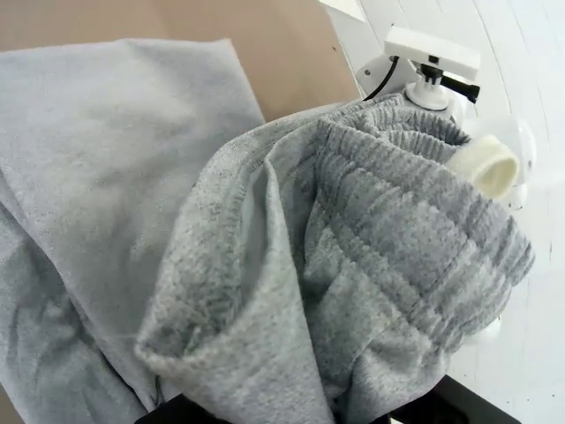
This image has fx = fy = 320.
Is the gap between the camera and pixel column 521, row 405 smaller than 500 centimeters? Yes
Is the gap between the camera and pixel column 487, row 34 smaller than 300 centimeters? Yes
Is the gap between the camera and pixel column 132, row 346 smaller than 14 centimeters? No
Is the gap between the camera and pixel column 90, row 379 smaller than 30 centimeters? Yes
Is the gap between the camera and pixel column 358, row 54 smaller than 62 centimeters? No
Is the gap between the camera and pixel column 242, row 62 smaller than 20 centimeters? No
